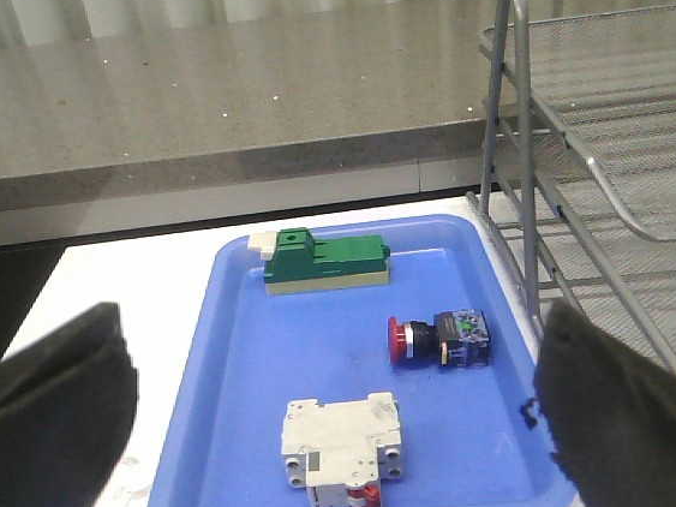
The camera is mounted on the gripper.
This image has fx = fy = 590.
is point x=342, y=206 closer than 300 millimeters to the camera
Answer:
No.
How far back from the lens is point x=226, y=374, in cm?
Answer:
Roughly 48.5 centimeters.
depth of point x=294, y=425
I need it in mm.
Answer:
Roughly 393 millimeters.
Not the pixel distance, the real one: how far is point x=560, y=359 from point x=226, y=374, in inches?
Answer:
Roughly 16.3 inches.
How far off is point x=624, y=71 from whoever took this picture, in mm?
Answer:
Roughly 535 millimeters.
